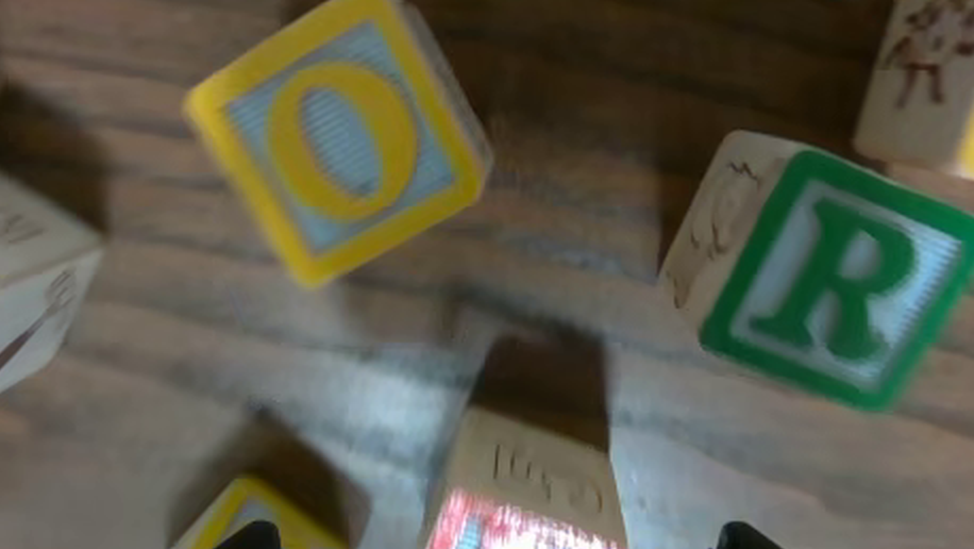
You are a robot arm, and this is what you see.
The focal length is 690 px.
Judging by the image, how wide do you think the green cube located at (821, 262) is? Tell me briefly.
39 mm wide.

